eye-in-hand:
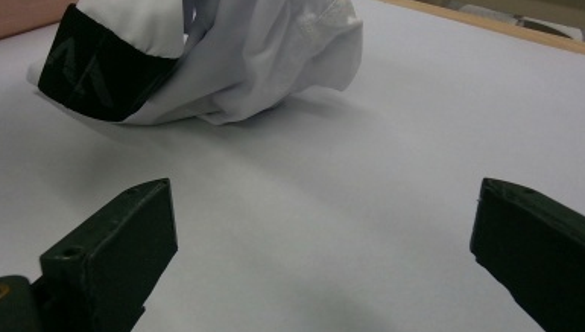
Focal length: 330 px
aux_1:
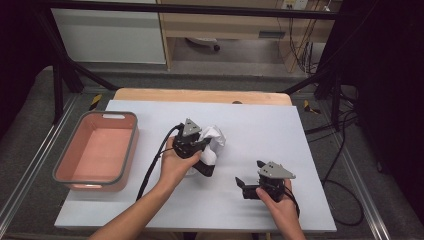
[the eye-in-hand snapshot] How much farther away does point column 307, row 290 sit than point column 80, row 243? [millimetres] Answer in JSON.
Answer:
{"answer_mm": 81}
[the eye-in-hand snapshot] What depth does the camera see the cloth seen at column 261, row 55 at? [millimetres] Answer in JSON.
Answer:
{"answer_mm": 193}
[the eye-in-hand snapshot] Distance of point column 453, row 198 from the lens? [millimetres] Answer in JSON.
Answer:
{"answer_mm": 181}
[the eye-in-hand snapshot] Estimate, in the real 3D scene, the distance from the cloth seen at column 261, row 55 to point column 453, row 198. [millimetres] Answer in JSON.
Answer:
{"answer_mm": 135}
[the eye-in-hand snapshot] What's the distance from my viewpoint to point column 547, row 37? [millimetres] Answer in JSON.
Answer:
{"answer_mm": 380}
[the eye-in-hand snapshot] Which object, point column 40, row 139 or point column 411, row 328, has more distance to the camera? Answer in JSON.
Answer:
{"answer": "point column 40, row 139"}
